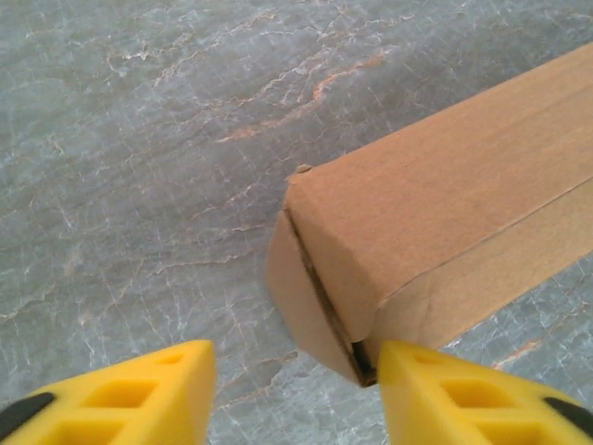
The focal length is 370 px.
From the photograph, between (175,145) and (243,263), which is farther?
(175,145)

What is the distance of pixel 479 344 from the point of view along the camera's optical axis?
0.26 m

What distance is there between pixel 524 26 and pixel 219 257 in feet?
1.20

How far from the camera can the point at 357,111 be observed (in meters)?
0.32

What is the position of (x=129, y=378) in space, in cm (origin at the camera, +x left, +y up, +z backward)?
(3.2, -3.1, -7.1)

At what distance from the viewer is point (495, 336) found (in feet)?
0.85

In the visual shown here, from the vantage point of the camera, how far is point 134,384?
0.234 feet

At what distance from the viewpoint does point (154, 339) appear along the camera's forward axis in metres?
0.25

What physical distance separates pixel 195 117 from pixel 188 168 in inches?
1.91

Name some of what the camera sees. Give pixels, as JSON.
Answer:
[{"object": "paper box", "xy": [436, 213]}]

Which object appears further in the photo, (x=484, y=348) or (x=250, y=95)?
(x=250, y=95)

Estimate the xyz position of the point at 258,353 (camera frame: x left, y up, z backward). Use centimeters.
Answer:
(2.3, -9.0, -25.3)

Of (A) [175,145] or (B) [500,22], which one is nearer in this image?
(A) [175,145]

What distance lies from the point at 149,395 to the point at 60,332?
235mm

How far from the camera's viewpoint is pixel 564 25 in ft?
1.16

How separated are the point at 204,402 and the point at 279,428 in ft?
0.58

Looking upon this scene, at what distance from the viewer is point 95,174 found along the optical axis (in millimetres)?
291

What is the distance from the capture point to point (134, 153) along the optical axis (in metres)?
0.30
